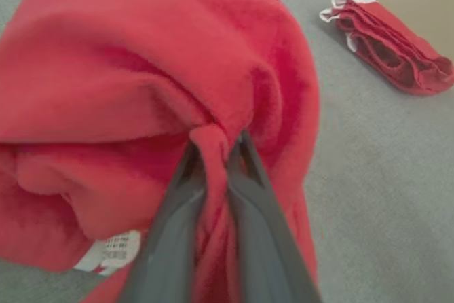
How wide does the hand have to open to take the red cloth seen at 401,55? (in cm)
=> Approximately 5.3cm.
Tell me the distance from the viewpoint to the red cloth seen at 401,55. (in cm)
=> Approximately 32.7cm.
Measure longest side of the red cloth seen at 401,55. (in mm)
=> Approximately 142mm.
